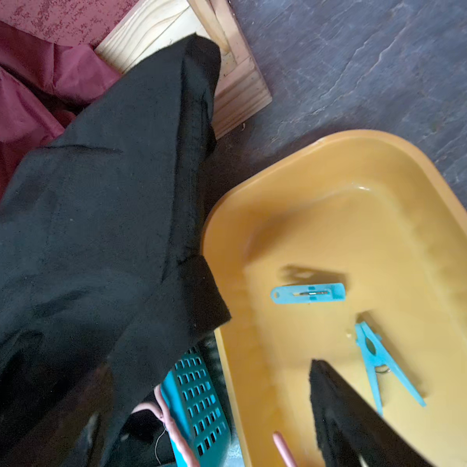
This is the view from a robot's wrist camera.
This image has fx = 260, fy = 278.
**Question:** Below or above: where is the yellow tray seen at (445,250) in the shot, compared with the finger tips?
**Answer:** Above

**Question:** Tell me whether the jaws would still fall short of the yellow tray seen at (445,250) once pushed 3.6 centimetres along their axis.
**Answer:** Yes

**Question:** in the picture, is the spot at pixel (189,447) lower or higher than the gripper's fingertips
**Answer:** Lower

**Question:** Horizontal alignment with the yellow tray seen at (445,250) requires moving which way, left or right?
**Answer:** Right

